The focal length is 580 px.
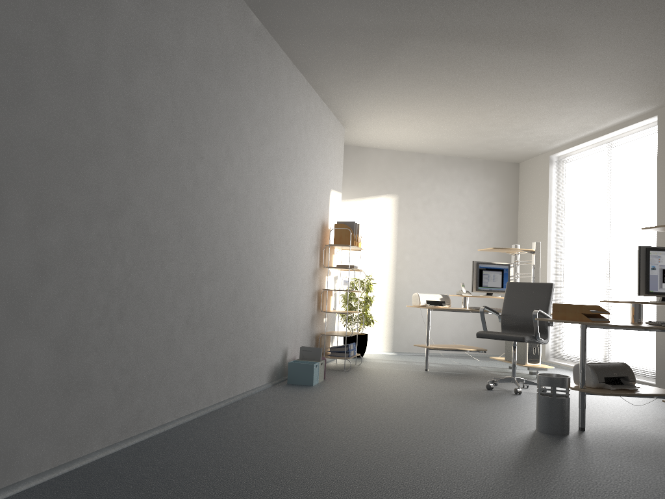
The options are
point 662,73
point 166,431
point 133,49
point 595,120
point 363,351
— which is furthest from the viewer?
point 363,351

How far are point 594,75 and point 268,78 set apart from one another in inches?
120

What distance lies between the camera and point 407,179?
8545 millimetres

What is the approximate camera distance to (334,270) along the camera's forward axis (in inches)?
285

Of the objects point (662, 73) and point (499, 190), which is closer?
point (662, 73)

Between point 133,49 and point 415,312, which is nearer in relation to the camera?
point 133,49

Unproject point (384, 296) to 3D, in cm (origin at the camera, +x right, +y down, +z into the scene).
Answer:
(75, 68, 836)

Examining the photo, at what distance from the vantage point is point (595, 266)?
282 inches

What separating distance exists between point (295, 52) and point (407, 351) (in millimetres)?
4775

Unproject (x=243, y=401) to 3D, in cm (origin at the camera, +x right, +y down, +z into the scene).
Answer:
(-66, 114, 431)

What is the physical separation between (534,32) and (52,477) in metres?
4.44

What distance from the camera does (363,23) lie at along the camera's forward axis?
4.58 meters

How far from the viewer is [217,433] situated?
132 inches

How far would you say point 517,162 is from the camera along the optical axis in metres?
8.90

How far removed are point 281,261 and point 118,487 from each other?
3.07 meters

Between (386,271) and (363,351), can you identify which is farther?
(386,271)

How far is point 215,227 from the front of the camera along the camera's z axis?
3959 mm

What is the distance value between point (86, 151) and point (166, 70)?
0.89 metres

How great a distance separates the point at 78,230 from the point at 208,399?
1754 mm

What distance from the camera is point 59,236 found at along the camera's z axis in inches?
98.4

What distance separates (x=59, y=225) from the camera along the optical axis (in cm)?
250

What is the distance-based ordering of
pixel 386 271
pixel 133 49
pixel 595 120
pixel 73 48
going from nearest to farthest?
pixel 73 48, pixel 133 49, pixel 595 120, pixel 386 271

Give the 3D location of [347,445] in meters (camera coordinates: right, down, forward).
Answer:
(0.09, 1.10, 3.22)
